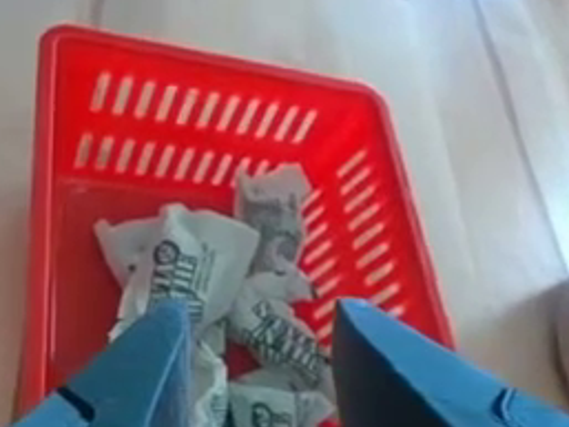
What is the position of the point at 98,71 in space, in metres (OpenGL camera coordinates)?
(-0.056, 0.042, -0.210)

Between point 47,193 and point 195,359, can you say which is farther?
point 195,359

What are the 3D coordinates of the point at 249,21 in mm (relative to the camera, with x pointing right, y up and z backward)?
(-17, 87, -326)

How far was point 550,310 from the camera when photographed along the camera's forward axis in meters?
0.310

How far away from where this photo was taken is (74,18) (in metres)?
0.281

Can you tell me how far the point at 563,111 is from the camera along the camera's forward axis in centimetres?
39.7

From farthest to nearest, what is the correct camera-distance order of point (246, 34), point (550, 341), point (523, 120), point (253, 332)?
1. point (523, 120)
2. point (246, 34)
3. point (550, 341)
4. point (253, 332)

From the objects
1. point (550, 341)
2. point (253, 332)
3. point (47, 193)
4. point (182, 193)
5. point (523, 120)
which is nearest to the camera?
point (47, 193)

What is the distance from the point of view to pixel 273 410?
20.1cm

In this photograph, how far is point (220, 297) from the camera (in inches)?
8.76

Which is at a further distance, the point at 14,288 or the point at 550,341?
the point at 550,341

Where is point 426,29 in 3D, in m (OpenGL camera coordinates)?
(0.072, 0.095, -0.382)

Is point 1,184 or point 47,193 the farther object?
point 1,184

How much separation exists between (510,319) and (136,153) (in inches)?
6.43

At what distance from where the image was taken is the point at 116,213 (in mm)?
237

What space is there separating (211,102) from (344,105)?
0.044m

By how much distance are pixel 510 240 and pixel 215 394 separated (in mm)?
178

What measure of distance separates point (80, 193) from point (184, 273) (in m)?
0.048

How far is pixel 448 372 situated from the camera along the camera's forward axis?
3.26 inches

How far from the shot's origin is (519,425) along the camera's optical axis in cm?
7.1

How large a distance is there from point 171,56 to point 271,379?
0.102 metres

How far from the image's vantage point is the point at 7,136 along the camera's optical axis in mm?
238

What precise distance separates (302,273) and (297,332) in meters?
0.026
